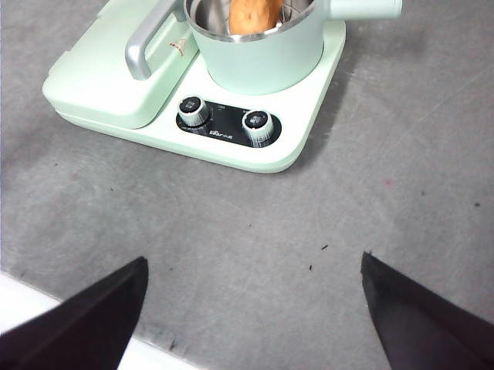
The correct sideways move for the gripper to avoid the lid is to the right.
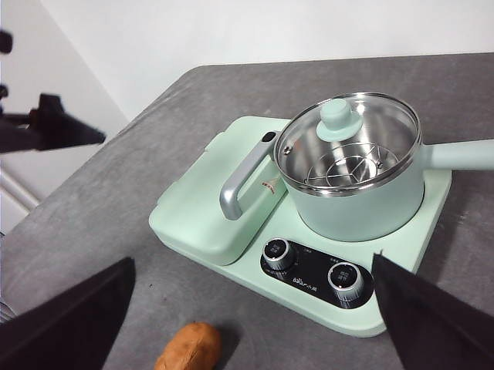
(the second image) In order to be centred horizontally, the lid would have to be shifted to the left.
